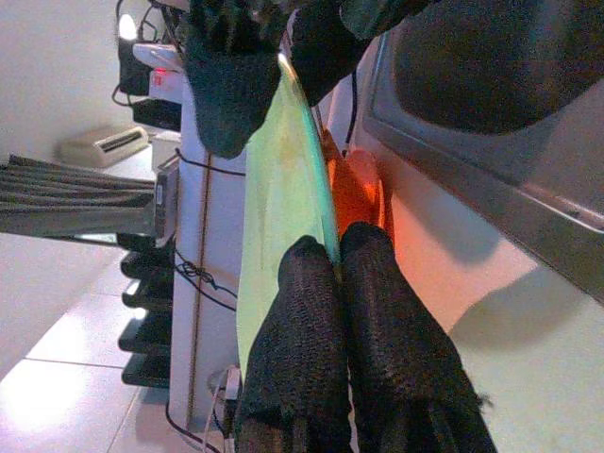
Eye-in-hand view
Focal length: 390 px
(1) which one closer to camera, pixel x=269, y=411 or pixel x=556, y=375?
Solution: Pixel x=269, y=411.
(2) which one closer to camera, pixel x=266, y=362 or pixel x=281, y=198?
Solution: Pixel x=266, y=362.
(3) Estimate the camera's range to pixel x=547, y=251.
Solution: 5.8 inches.
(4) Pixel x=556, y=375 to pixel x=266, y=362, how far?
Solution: 5.1 inches.
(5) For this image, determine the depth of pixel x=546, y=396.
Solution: 5.6 inches.
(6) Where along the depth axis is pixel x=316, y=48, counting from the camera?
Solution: 6.2 inches.
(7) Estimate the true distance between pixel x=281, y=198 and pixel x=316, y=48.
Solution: 2.6 inches.
